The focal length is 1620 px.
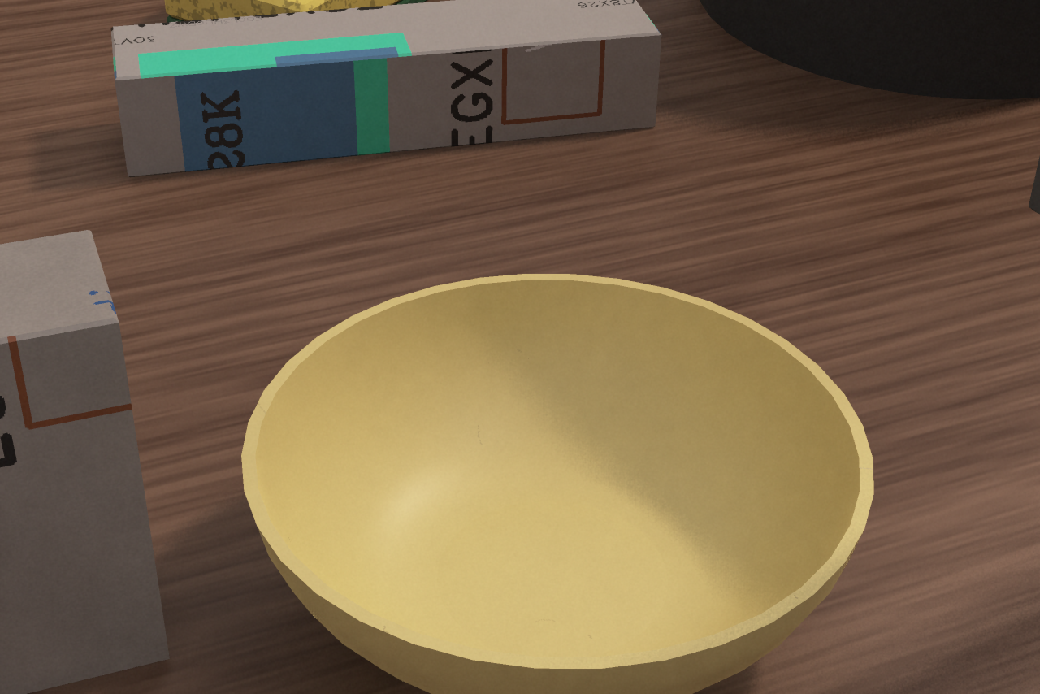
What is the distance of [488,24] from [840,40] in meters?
0.138

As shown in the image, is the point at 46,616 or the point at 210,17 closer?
the point at 46,616

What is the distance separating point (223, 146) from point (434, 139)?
0.237ft

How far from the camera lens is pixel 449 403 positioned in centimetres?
41.2

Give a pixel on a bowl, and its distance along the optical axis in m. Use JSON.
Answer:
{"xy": [556, 486], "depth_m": 0.407}

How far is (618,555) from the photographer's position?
387 mm

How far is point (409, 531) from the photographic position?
392 mm

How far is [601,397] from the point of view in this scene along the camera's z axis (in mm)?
416

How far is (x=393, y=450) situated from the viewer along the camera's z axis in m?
0.401

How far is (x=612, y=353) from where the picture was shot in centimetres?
41.6

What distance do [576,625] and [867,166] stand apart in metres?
0.252

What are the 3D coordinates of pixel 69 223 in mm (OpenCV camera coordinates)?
(-144, -40, 518)

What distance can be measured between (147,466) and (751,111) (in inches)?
10.89

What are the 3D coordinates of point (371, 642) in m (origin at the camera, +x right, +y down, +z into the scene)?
(-0.029, 0.057, 0.314)

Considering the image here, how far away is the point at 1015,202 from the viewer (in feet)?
1.769

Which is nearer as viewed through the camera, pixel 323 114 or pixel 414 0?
pixel 323 114

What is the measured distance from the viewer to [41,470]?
322 mm
